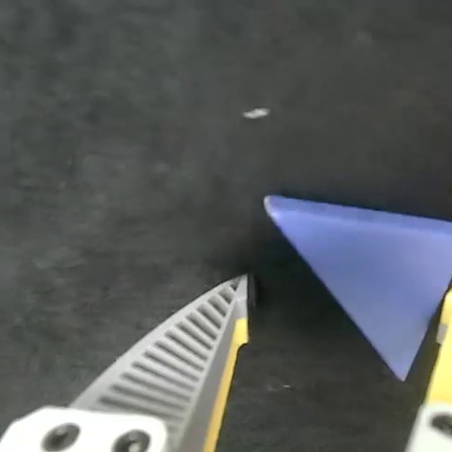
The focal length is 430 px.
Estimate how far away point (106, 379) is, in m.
0.09
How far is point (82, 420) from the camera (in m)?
0.07
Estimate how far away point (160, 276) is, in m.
0.11
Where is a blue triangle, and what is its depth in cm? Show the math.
Location: (387, 264)
Opposite edges: (331, 291), (423, 217)
Span in the image = √((423 − 331)² + (291 − 217)²) = 118 px
Real span ≈ 3.0 cm
Distance from the camera = focal length × real span / span in the image = 430 × 3.0 / 118 = 10.9 cm
